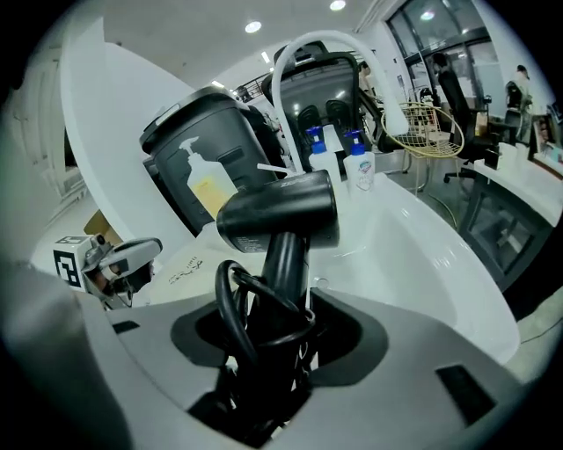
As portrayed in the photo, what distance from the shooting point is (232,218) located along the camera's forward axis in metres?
0.12

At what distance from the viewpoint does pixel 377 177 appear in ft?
1.07

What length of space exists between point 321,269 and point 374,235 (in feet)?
0.57

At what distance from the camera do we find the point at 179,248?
56.8cm

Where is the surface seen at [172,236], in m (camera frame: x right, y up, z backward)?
(-0.528, -0.064, -0.545)

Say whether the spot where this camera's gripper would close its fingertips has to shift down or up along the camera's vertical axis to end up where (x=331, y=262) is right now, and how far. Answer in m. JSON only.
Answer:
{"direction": "down", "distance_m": 0.059}

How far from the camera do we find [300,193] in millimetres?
106

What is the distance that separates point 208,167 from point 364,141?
832mm

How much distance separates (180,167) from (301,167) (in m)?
0.58

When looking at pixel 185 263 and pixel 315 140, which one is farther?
pixel 185 263

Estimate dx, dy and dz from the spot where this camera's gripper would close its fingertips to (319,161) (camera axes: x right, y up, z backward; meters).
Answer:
(0.088, 0.184, -0.150)

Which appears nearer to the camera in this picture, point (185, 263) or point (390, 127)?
point (185, 263)

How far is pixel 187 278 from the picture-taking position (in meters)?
0.29

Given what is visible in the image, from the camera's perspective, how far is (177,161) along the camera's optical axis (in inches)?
19.40

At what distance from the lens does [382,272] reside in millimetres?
268

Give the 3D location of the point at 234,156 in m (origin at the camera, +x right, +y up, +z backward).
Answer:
(-0.206, 0.298, -0.538)

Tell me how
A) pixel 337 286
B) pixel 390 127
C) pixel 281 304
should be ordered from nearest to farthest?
pixel 281 304 → pixel 337 286 → pixel 390 127

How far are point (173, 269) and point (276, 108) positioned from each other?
49.9 centimetres

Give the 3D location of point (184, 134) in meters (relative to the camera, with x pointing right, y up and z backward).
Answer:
(-0.423, 0.391, -0.442)

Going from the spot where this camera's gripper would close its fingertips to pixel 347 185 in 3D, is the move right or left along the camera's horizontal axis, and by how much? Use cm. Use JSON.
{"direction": "right", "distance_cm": 15.6}

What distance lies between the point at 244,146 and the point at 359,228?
557 mm

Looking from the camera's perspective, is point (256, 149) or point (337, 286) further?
point (256, 149)

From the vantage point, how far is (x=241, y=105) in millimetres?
503

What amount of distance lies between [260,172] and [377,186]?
486mm

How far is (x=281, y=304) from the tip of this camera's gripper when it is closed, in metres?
0.03

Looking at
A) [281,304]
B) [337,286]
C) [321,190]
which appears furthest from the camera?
[337,286]

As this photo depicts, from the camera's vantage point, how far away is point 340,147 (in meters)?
0.64
